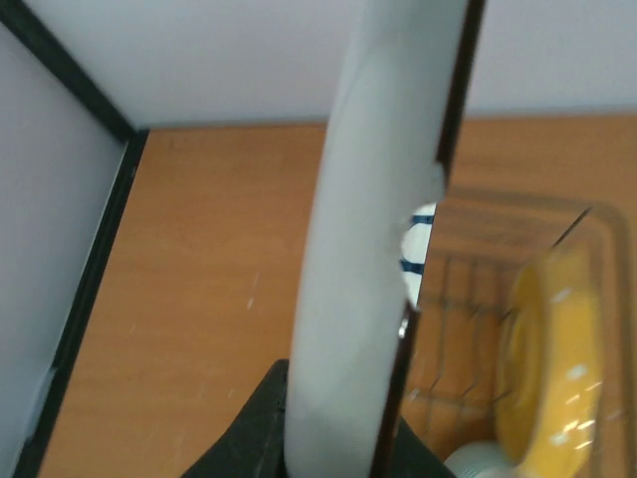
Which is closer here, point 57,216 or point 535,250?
point 535,250

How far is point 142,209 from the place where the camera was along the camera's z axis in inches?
23.00

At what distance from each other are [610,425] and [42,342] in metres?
0.690

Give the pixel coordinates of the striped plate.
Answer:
(348, 250)

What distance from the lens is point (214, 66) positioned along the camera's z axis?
53.2cm

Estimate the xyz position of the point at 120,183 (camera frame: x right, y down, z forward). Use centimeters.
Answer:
(-32.1, -9.3, 64.0)

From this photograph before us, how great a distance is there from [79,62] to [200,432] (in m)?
0.529

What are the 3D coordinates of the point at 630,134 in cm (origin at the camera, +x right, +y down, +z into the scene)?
(41.2, -13.7, 50.3)

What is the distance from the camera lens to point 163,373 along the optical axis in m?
0.474

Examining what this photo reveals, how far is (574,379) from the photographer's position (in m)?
0.243

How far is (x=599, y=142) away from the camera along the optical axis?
50.6 centimetres

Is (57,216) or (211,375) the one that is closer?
(211,375)

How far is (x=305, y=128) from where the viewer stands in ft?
1.957

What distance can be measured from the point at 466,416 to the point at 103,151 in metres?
0.655

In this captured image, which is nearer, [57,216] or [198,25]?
[198,25]

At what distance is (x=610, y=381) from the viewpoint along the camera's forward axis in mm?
394

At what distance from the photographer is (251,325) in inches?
18.97

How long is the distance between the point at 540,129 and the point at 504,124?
4.8 cm
